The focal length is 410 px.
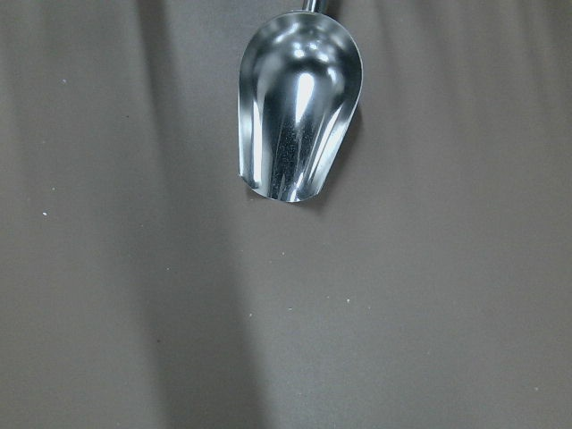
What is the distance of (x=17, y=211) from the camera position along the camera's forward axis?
1.183 feet

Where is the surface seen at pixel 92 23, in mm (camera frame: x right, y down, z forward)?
(-170, -166, 361)

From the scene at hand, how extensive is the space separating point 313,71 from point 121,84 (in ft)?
0.550

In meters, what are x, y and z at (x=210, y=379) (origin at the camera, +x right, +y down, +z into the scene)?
(-0.066, 0.143, 0.356)

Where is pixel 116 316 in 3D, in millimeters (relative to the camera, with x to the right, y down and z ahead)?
(-148, 90, 358)

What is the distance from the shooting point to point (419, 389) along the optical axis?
352 millimetres

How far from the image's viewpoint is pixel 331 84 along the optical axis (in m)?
0.327

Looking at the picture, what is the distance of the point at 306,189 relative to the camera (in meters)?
0.343

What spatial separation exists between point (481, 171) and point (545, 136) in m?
0.062

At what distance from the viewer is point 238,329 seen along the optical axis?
0.356 m

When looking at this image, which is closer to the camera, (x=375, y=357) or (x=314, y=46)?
(x=314, y=46)

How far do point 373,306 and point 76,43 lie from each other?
34.5 cm

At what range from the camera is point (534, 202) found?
351 millimetres

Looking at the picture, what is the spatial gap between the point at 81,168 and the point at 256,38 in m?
0.186

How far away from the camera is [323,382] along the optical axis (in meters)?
0.354

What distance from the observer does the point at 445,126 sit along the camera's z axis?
353 millimetres

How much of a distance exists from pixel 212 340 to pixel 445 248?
21.5 cm

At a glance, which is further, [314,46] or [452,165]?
[452,165]

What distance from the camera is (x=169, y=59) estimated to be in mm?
359

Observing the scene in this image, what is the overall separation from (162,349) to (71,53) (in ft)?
0.886

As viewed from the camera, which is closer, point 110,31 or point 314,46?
point 314,46
